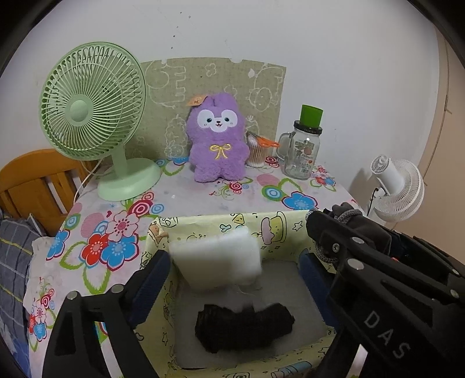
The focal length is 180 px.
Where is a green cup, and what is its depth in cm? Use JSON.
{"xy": [311, 116], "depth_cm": 34.8}
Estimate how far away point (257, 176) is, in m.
0.437
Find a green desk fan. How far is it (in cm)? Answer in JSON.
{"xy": [93, 116], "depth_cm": 18.5}
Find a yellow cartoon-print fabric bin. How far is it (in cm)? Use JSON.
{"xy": [270, 230], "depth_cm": 19.7}
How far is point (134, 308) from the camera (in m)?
0.062
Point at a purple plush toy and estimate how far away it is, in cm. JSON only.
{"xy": [218, 140], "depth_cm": 36.6}
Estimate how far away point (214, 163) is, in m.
0.376
